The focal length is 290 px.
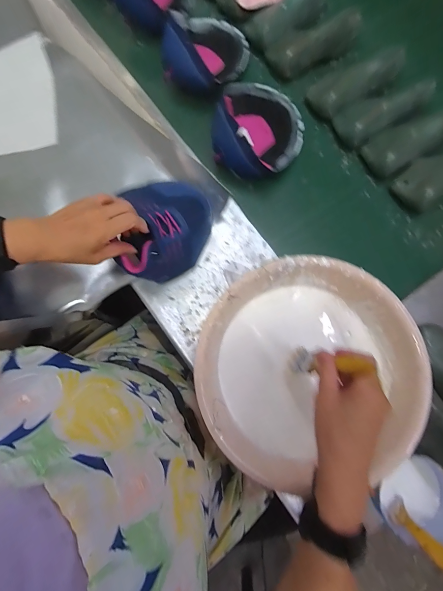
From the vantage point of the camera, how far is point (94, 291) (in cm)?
52.1

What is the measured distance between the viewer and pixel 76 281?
0.523 m

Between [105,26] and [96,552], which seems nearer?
[96,552]

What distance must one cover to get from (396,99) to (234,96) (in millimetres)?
330

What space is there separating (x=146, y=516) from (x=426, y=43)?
1032 millimetres

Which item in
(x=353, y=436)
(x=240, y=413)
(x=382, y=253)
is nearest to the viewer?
(x=353, y=436)

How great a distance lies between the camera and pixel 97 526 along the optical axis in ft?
0.644

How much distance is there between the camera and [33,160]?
626 mm

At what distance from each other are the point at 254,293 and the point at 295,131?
409 millimetres

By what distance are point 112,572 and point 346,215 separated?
2.095 ft

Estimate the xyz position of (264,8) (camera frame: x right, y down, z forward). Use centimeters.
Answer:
(10.3, -66.8, 67.9)

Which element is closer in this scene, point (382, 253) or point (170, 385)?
point (170, 385)

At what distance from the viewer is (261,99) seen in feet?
1.982

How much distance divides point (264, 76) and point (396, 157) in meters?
0.372

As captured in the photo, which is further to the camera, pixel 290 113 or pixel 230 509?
pixel 290 113

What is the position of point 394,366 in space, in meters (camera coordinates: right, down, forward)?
(0.258, 0.106, 0.424)

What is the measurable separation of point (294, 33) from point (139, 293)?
2.320 feet

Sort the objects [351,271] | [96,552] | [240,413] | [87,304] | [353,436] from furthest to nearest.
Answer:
[87,304], [240,413], [351,271], [353,436], [96,552]

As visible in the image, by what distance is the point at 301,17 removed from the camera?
664 millimetres

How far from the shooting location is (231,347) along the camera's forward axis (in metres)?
0.502

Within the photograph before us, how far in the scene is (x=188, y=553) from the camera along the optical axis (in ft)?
0.775

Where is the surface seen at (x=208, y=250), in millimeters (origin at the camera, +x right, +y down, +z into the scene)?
(-24, -86, 558)

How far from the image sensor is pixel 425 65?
25.90 inches
